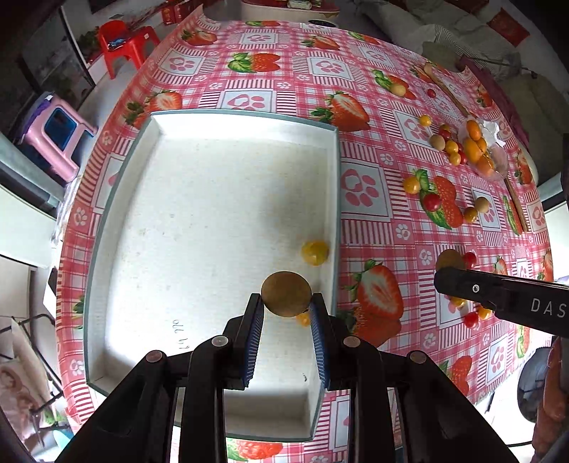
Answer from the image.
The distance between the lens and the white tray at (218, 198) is 19.7 cm.
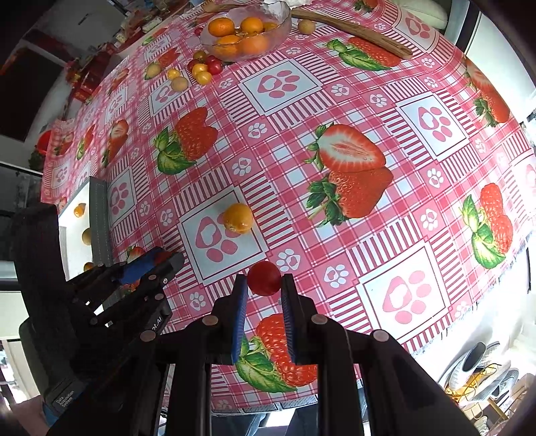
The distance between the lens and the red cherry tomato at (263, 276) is 11.7 cm.
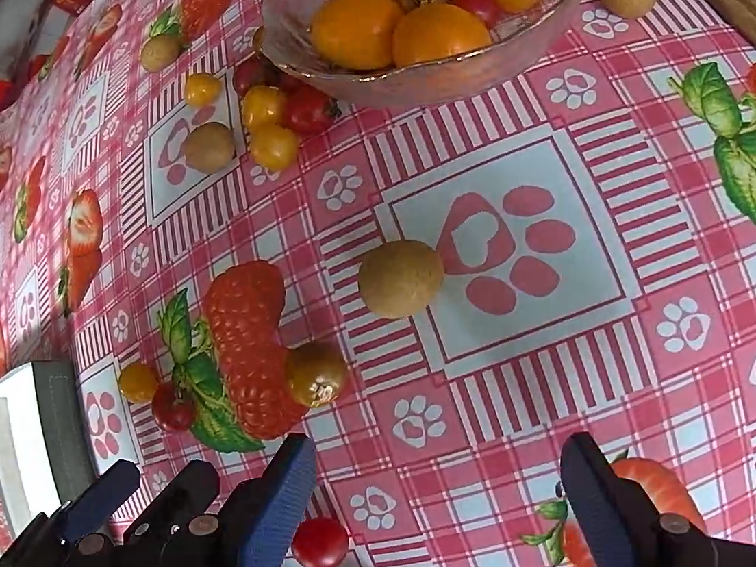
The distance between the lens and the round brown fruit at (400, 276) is 12.7 cm.
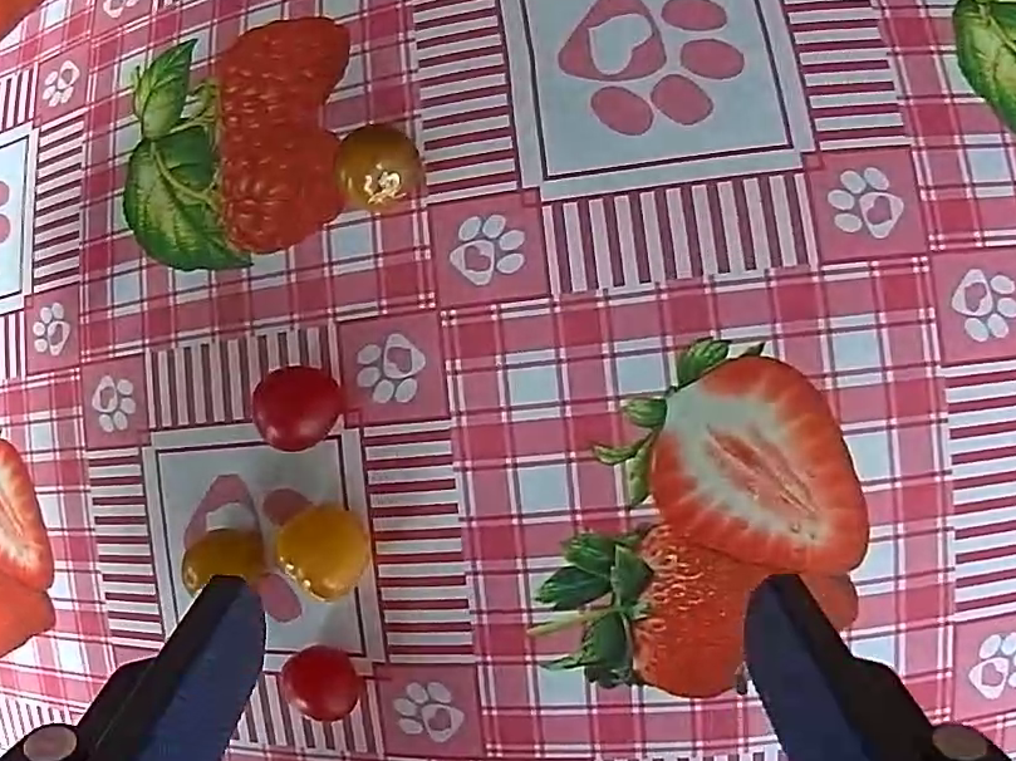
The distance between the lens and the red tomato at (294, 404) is 19.4 cm.
